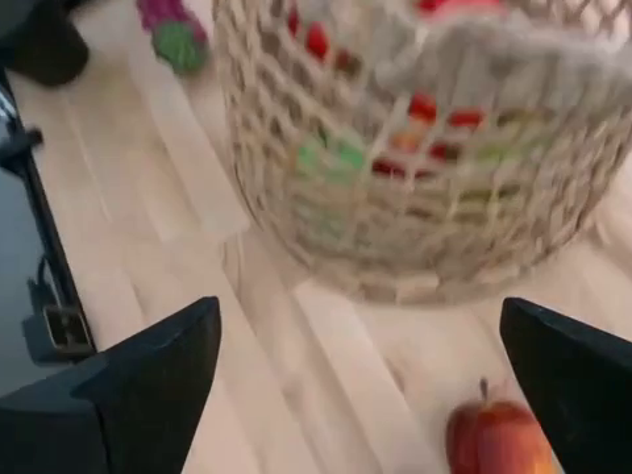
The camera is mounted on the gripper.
[request] Before approaching the red apple at pixel (499, 441), how far must I move horizontally and vertically to be lined up?
[reply] right by 103 millimetres; down by 165 millimetres
[request] would 54 millimetres of forward travel leave the gripper short of the red apple at pixel (499, 441)
[reply] yep
